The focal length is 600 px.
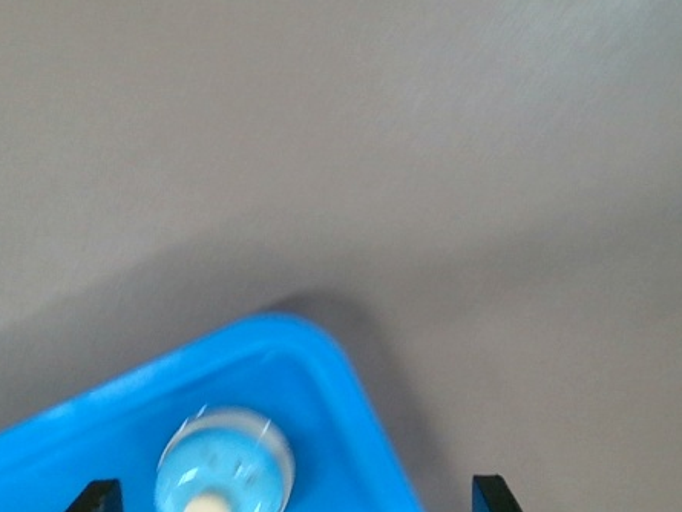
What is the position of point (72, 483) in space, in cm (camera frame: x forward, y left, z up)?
(29.8, 13.8, -11.7)

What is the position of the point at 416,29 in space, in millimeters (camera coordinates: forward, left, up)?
(261, -33, 99)

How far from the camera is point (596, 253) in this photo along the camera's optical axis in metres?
0.270

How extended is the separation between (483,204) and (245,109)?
0.116 m

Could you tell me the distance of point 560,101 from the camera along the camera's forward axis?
26.2 cm

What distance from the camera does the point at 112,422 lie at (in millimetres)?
291

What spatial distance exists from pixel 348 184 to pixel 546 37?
10.6cm

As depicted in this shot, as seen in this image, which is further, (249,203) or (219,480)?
(249,203)

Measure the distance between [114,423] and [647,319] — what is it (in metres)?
0.261

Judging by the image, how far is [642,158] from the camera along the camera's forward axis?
0.263 metres

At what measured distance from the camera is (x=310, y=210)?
274 mm

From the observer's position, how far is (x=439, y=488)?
28.9cm

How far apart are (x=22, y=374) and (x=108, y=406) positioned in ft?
0.227

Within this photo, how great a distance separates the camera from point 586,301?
273mm

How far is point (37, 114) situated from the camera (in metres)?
0.275

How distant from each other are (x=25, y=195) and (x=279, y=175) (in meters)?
0.123

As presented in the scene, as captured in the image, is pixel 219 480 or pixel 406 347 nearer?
pixel 219 480

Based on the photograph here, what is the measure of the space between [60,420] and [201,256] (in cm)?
9.5

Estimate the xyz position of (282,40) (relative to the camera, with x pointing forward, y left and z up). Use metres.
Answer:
(0.265, 0.026, 0.095)

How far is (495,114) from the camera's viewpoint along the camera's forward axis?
0.264 m
